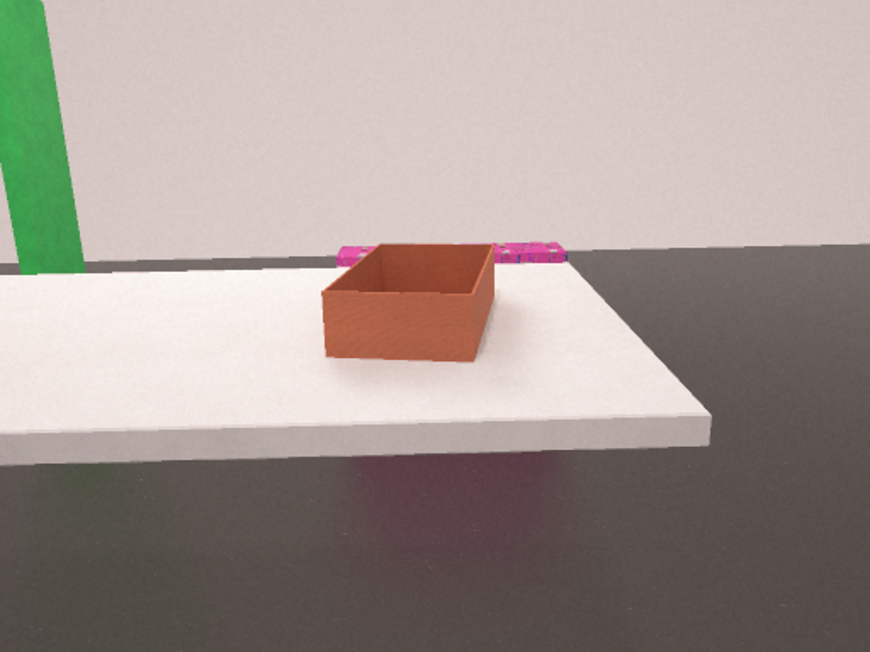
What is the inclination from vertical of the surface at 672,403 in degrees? 90°.
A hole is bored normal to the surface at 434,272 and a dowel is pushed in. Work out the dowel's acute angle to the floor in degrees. 0°.
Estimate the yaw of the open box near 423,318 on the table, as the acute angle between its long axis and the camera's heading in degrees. 9°.
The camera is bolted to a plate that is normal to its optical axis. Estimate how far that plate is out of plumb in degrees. 17°.
